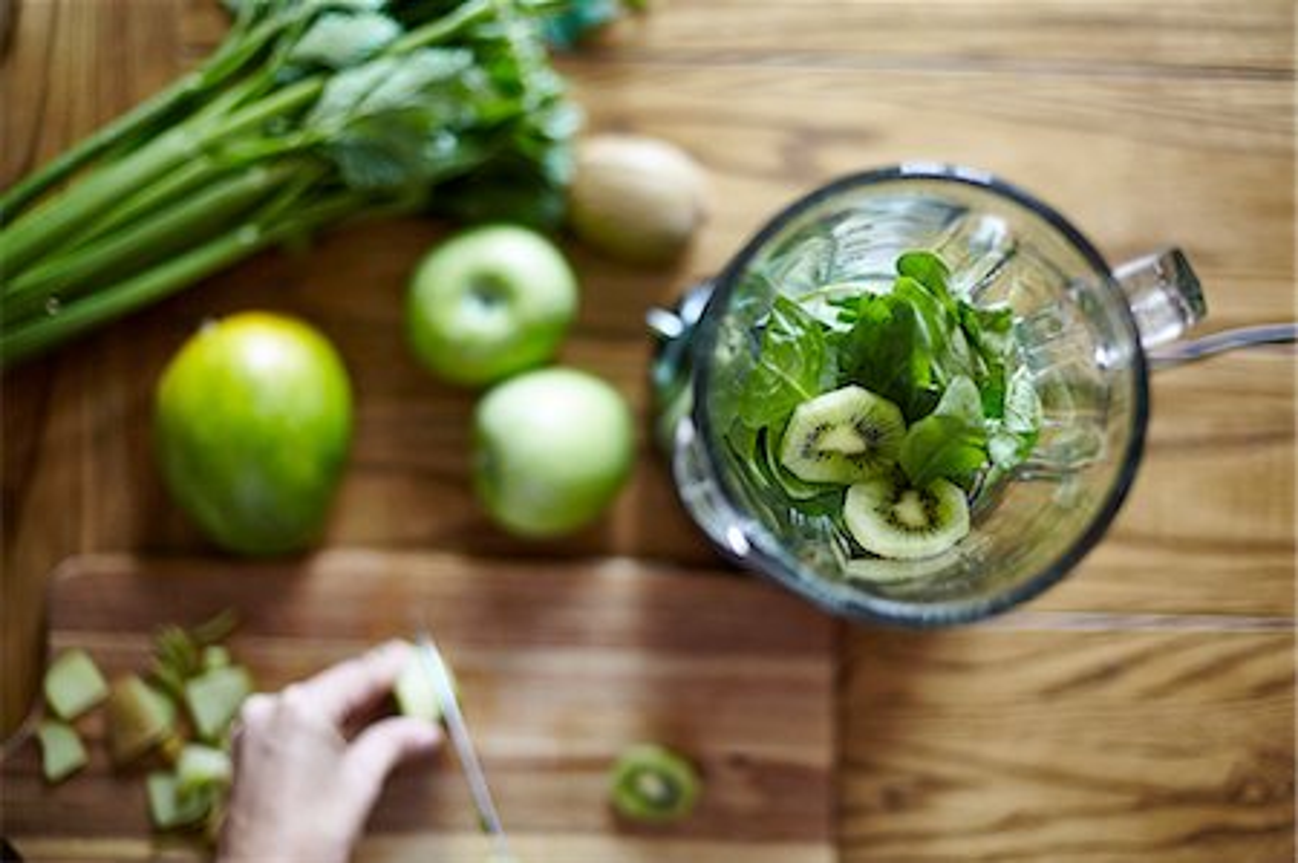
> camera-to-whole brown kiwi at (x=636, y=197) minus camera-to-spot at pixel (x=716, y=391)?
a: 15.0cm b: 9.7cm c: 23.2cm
a
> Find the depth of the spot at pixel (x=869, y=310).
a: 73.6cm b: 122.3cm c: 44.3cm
a
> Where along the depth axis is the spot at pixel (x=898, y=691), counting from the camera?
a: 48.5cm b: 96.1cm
b
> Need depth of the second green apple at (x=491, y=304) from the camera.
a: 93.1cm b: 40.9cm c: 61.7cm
a
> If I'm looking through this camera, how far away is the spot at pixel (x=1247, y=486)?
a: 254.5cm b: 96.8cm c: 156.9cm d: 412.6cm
b
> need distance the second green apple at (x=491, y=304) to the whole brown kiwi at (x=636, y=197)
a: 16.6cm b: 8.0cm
b
